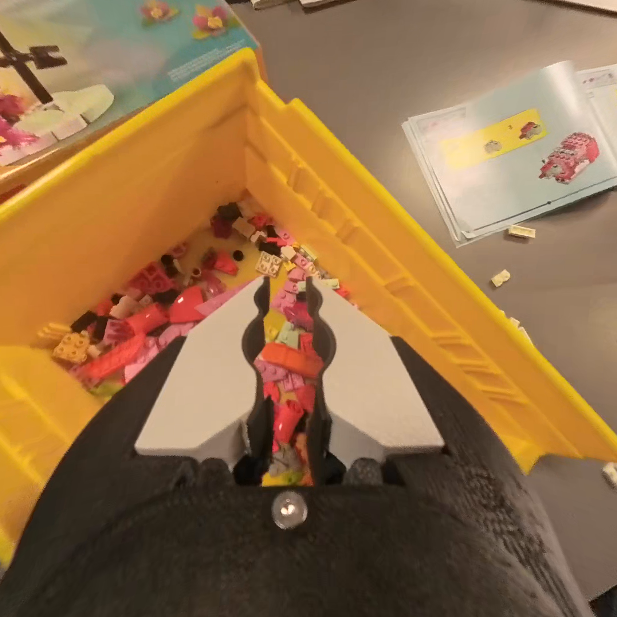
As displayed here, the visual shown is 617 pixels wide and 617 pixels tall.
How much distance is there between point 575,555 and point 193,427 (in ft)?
1.156

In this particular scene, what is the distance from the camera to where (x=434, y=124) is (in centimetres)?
28.3

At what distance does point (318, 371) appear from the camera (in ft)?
0.706

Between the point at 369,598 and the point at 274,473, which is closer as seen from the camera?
the point at 369,598

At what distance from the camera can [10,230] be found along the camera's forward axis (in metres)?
0.117

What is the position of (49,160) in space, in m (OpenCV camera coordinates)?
(-0.143, -0.081, 0.154)

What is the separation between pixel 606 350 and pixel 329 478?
0.282 m

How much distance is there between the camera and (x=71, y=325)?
7.58 inches

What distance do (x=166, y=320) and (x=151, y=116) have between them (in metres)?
0.124

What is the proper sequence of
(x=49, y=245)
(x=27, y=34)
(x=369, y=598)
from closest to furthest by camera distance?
1. (x=369, y=598)
2. (x=49, y=245)
3. (x=27, y=34)

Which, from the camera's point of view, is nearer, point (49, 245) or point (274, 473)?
point (49, 245)

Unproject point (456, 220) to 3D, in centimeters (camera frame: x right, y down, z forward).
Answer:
(13.1, -7.9, 27.3)

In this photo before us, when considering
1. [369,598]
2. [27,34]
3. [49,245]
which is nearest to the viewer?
[369,598]

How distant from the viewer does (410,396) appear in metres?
0.077

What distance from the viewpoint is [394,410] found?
0.073 metres

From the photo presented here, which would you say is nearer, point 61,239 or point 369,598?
point 369,598

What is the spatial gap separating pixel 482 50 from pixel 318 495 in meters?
0.423

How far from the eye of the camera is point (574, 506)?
25.8 centimetres

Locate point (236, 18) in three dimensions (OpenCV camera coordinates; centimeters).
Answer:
(-4.8, -18.8, 18.9)

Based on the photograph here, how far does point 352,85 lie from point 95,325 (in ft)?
0.972

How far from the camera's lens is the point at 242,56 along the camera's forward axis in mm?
142

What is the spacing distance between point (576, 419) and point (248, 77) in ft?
0.800

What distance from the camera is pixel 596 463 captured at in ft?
0.877
